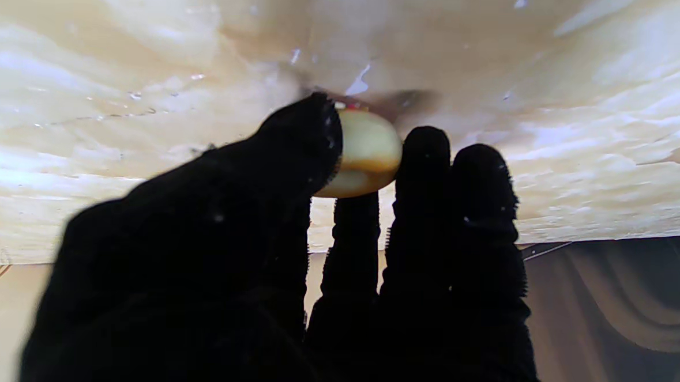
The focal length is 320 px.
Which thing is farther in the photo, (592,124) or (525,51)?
(592,124)

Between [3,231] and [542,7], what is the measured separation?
38.2cm

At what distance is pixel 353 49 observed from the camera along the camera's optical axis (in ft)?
0.272

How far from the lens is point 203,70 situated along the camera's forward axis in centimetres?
8.7

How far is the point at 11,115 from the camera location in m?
0.102

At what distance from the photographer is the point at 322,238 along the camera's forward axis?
1.059ft

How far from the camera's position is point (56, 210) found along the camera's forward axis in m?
0.204

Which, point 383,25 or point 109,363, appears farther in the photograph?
point 383,25

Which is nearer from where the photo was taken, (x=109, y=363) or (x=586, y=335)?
(x=109, y=363)

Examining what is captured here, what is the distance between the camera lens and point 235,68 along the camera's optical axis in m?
0.087

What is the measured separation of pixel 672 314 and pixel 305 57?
20.66 inches

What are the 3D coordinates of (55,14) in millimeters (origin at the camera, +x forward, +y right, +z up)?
(68, -64, 40)

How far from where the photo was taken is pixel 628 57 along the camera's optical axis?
9.1 cm

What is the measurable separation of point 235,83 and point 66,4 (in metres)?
0.041

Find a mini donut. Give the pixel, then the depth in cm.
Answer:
(367,151), 10.5 cm

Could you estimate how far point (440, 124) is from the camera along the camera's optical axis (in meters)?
0.121

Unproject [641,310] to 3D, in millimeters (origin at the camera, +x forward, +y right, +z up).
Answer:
(380, 358, -142)

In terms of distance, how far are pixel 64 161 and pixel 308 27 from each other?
136mm
